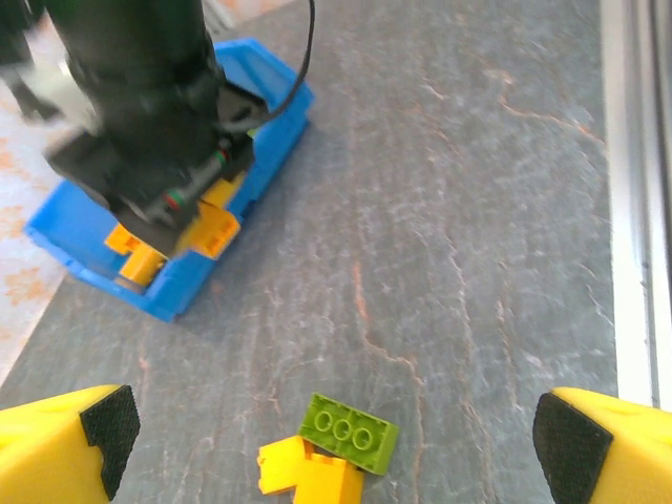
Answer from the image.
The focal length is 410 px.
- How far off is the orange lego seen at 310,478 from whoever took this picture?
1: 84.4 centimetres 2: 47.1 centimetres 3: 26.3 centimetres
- 3
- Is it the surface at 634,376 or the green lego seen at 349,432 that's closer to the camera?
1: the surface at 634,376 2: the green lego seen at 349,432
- 1
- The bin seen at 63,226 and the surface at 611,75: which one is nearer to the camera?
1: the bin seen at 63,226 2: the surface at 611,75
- 2
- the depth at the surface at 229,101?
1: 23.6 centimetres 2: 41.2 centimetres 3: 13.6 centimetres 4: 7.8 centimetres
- 1
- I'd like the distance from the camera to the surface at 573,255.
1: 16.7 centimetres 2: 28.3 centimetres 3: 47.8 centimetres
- 2
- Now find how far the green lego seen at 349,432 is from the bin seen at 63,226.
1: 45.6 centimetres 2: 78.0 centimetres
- 1
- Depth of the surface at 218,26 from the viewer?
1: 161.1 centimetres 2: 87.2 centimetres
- 2
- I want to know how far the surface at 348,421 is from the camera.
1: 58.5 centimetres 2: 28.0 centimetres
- 2
